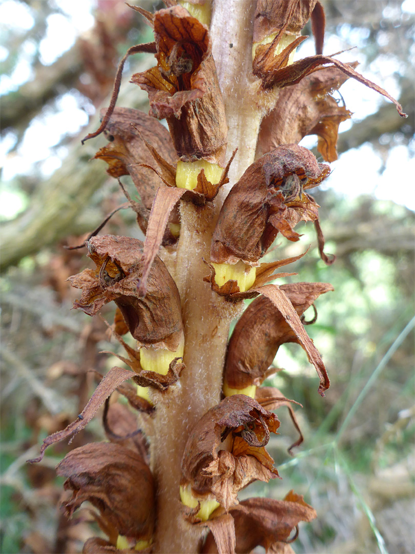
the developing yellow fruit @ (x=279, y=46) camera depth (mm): 78
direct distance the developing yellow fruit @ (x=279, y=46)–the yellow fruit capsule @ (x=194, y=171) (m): 0.02
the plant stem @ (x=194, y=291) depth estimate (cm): 8
